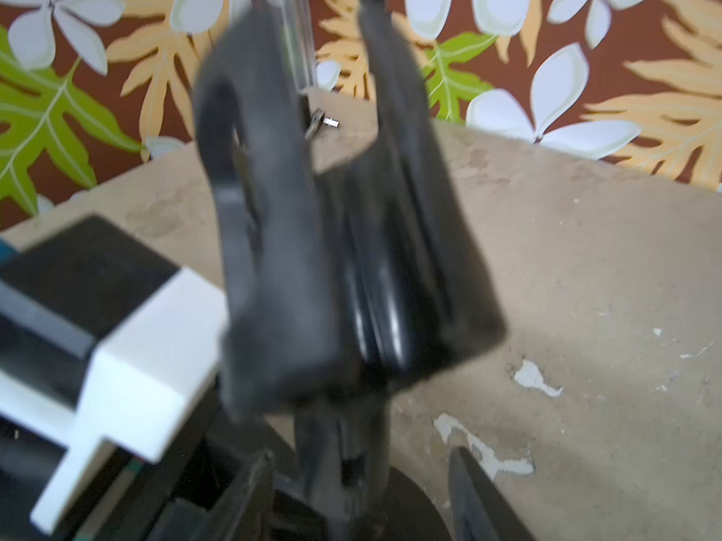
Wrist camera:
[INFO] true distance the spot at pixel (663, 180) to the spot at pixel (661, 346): 24 centimetres
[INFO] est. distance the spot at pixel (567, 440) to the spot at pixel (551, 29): 45 centimetres
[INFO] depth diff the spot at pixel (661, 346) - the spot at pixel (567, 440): 4 centimetres
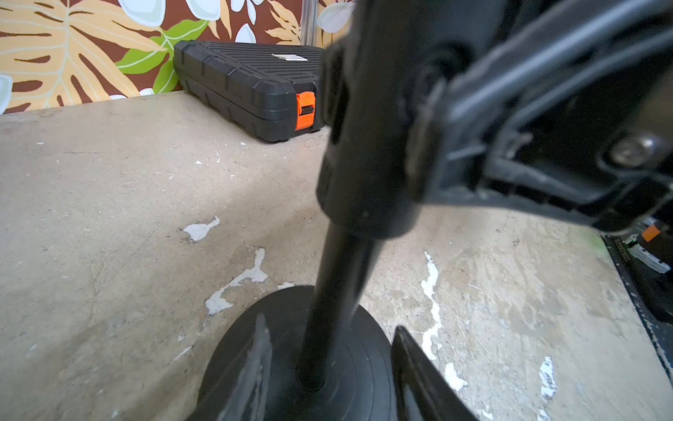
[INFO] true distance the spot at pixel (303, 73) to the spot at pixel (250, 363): 40 centimetres
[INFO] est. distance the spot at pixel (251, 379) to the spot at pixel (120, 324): 13 centimetres
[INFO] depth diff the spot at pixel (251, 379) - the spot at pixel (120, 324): -7 centimetres
